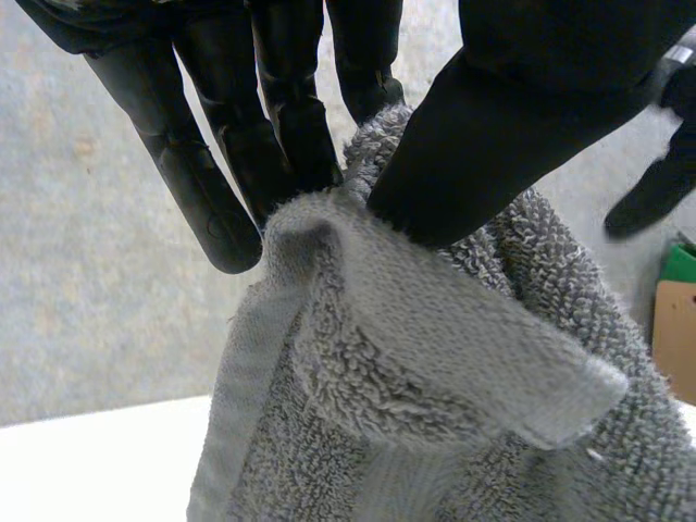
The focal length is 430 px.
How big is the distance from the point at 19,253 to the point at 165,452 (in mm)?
352

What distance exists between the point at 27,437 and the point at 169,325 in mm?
235

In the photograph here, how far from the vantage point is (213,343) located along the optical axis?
0.737m

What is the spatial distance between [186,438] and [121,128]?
475mm

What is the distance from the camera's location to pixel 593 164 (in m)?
1.066

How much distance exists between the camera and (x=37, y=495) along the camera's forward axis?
50.0cm

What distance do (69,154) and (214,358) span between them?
0.387 m

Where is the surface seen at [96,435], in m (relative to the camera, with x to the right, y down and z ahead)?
(-0.365, 0.247, 0.610)

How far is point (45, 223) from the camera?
61.3cm

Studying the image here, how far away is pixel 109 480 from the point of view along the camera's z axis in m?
0.533

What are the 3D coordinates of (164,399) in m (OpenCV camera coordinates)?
(-0.307, 0.225, 0.708)

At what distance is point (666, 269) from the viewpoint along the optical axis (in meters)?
1.233

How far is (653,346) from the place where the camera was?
1.244m

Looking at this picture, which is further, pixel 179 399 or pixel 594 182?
pixel 594 182

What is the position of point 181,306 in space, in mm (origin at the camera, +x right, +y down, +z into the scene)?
(-279, 69, 706)

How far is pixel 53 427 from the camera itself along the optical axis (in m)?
0.617

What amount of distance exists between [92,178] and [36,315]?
0.713 feet

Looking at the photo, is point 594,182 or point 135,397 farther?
point 594,182

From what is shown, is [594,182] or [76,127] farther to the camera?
[594,182]

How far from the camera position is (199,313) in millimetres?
721

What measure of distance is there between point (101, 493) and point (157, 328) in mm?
250
